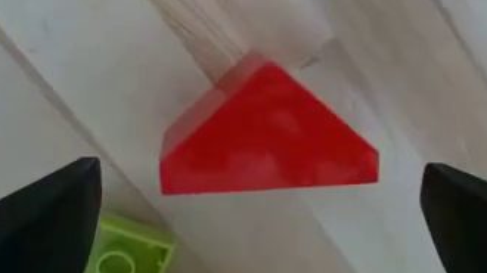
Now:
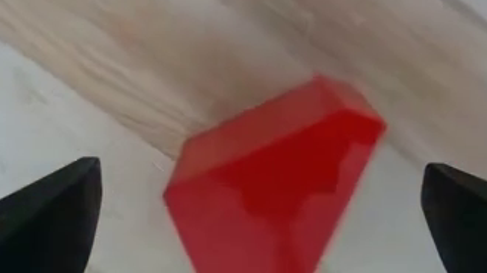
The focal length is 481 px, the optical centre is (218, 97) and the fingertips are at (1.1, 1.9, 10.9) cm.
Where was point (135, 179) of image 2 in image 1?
[162, 78]
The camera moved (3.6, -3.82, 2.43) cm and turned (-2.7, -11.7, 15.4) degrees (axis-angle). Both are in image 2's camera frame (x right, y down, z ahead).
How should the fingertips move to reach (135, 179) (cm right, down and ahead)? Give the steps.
Match in image 1: (162, 78)
Lens distortion: small
With the camera's turn undone = (162, 78) rotated by (2.7, 11.7, -15.4) degrees = (253, 58)
Parallax in y = 58 - 179 = -121 px
Pixels from centre = 58 - 97 = -39 px
Depth = (focal length · move down - pixels from centre · move ahead) / parallax = (481 · (-3.82) - (-39) · 2.43) / (-121) = (-1837.42 - (-94.77)) / (-121) = -1742.65 / (-121) = 14.4 cm
Right of the camera = (x - centre x) · depth / focal length = (135 - 218) · 14.4 / 481 = -2.5 cm
Down from the camera = (y - centre y) · depth / focal length = (179 - 97) · 14.4 / 481 = 2.5 cm
From the fingertips = (right, down, depth) - fingertips = (-2.5, 2.5, 14.4) - (1.1, 1.9, 10.9) = (-3.6, 0.6, 3.5) cm
Between the fingers? no
